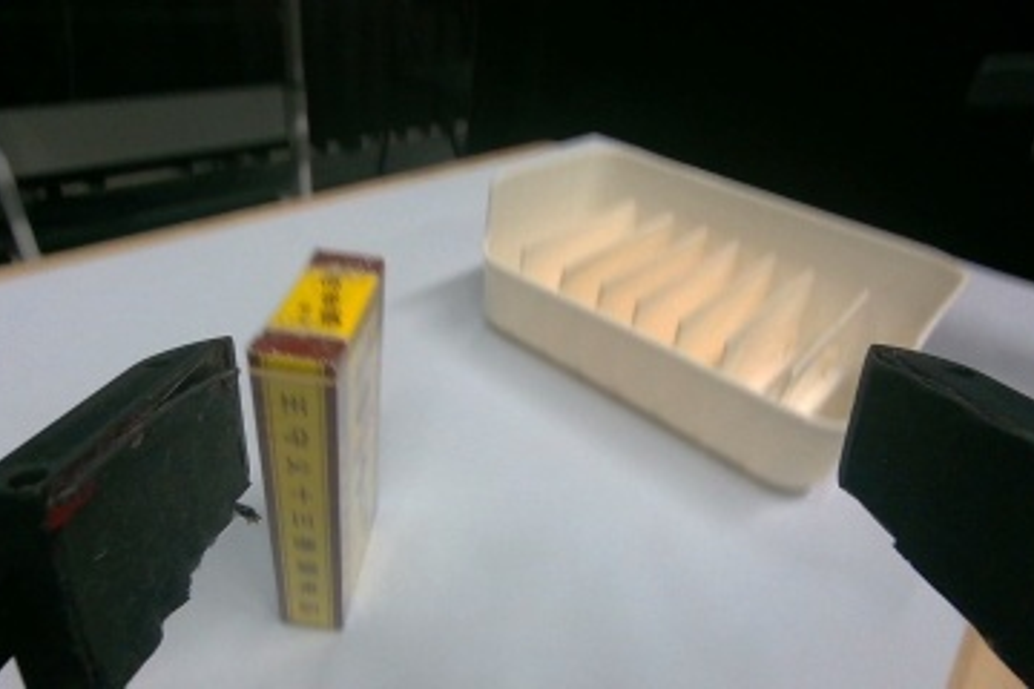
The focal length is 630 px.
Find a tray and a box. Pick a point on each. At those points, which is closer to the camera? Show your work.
Tray: at (722, 308), depth ~ 34.3 cm
Box: at (314, 443), depth ~ 17.4 cm
Compare the depths: 17.4 < 34.3
Closer: box
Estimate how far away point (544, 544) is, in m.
0.265
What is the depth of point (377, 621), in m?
0.229
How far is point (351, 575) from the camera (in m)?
0.226
